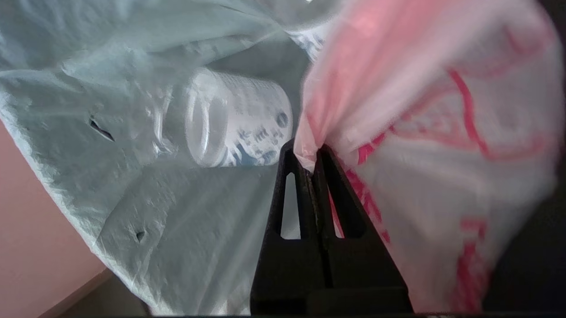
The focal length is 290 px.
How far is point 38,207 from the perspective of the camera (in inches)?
20.20

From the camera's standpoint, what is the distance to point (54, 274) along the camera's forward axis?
549mm

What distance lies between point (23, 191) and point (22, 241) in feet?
0.289

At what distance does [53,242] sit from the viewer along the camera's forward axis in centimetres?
53.9

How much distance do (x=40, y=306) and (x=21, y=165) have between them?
272mm

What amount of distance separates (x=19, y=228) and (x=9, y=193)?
6.3cm

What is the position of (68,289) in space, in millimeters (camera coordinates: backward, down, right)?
(-577, 263, -431)

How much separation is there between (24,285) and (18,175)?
7.82 inches

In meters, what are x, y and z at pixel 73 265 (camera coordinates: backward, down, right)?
(-0.579, 0.215, -0.421)

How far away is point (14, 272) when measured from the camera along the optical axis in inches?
19.36

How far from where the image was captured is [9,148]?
469mm

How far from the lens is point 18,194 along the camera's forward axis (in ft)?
1.589

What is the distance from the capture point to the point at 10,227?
1.575ft

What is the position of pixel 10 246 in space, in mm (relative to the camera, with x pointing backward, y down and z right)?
(-482, 146, -457)

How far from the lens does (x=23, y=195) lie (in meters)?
0.491

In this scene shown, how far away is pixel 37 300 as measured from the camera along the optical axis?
53.3 cm
